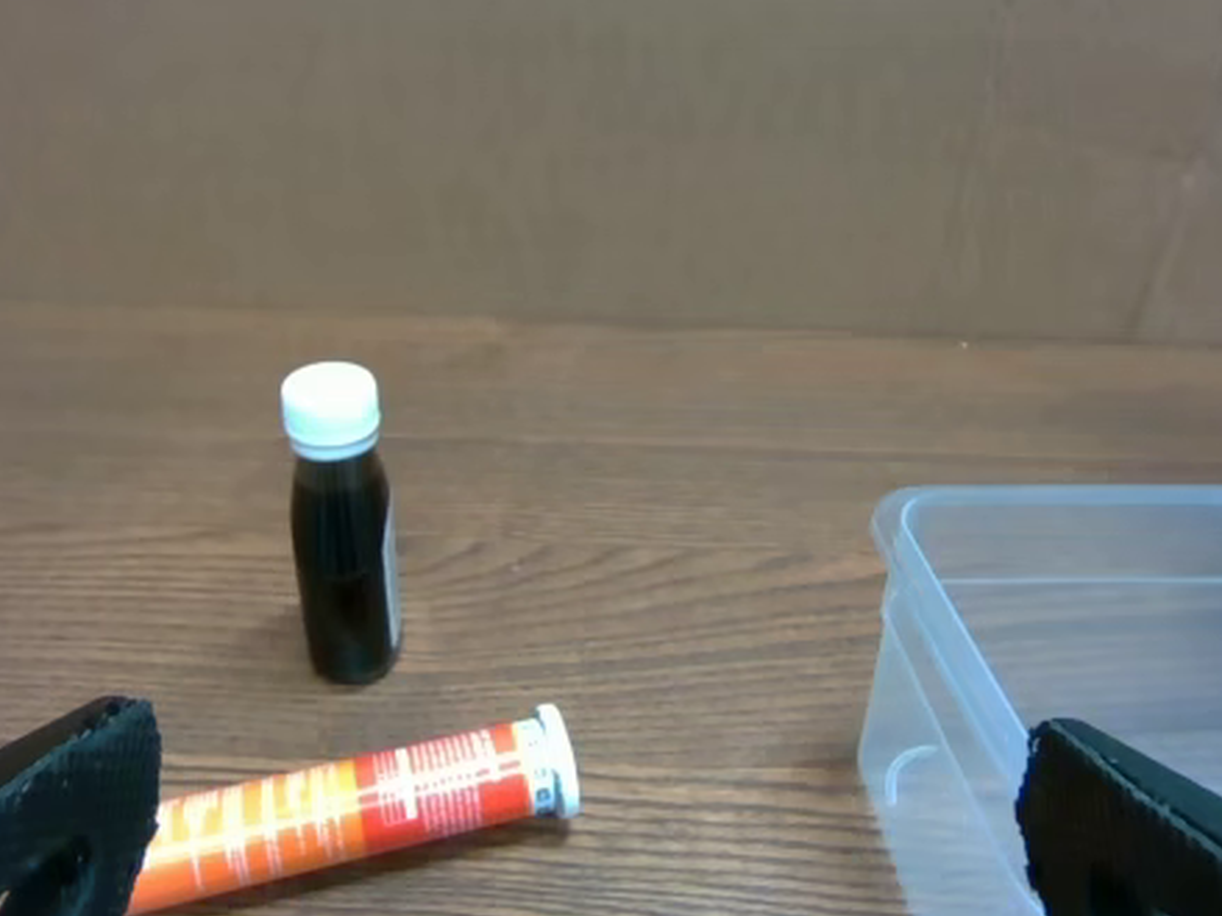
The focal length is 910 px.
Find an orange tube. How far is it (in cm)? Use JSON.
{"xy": [290, 822], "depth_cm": 24.8}
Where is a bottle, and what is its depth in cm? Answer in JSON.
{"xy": [346, 566], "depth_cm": 29.9}
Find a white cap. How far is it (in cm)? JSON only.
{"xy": [327, 388], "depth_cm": 28.4}
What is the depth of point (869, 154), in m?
0.56
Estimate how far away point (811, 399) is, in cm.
53.7
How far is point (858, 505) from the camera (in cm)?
44.1
